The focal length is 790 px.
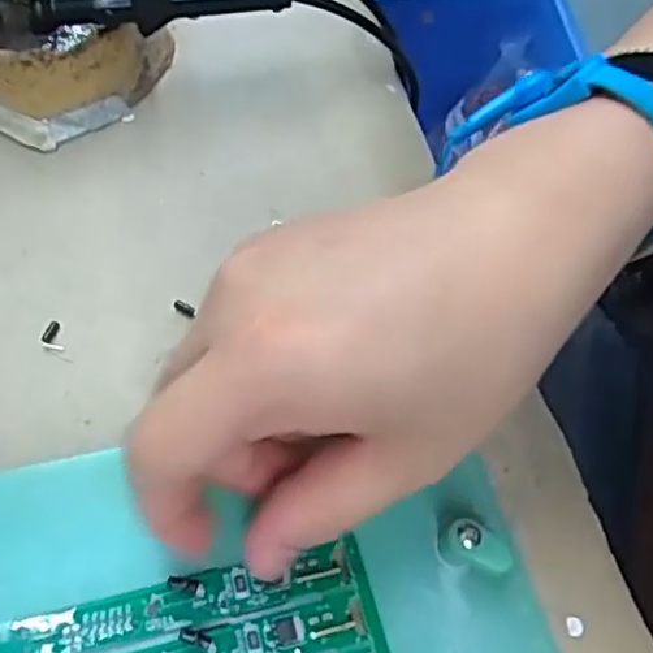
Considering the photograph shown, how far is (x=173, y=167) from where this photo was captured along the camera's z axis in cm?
35.4

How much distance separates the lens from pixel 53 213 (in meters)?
0.341

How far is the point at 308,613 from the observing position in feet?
0.822

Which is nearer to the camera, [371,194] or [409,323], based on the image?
[409,323]

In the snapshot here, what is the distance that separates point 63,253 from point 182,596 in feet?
0.521

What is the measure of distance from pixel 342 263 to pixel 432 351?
0.106 feet

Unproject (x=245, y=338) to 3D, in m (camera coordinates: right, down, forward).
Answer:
(-0.021, 0.003, 0.200)

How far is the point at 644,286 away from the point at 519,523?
9.6cm

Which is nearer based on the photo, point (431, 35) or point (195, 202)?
point (195, 202)

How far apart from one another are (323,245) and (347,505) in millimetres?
73

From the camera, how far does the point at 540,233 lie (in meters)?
0.215

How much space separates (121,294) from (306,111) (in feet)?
0.402

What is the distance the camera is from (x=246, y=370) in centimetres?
19.7

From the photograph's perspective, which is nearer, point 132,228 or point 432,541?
point 432,541

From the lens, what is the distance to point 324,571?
0.840ft

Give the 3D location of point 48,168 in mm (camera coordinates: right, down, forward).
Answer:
(-127, -72, 352)

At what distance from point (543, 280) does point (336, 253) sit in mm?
56

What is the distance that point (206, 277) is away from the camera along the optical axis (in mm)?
324

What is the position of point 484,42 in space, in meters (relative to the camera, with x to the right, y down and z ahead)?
(0.232, -0.417, 1.149)

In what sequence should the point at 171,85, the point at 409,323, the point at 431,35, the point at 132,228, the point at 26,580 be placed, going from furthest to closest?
1. the point at 431,35
2. the point at 171,85
3. the point at 132,228
4. the point at 26,580
5. the point at 409,323

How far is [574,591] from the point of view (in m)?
0.280

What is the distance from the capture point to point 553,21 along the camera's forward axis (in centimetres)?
111.6

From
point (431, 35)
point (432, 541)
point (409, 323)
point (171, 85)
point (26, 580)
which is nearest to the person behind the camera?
point (409, 323)
